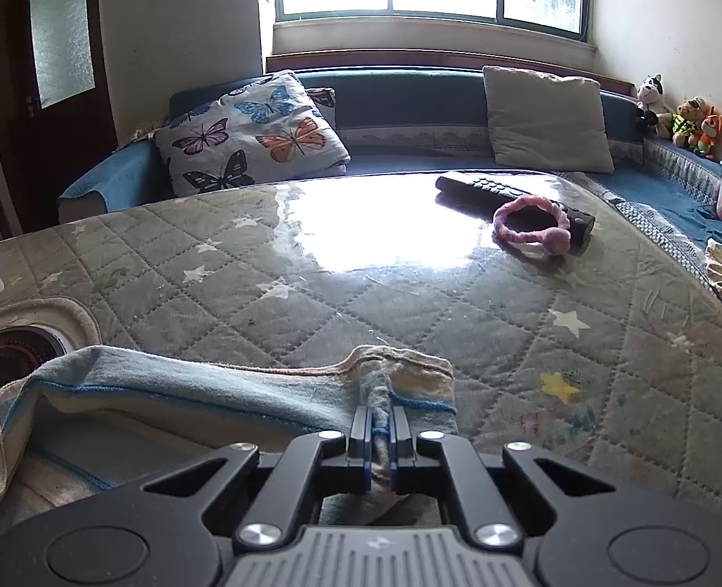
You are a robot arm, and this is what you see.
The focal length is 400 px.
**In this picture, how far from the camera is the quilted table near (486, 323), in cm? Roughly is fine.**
about 24cm

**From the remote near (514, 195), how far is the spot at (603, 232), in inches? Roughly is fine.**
about 4in

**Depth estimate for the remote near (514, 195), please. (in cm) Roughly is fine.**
about 36cm

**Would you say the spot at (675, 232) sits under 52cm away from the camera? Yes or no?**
no

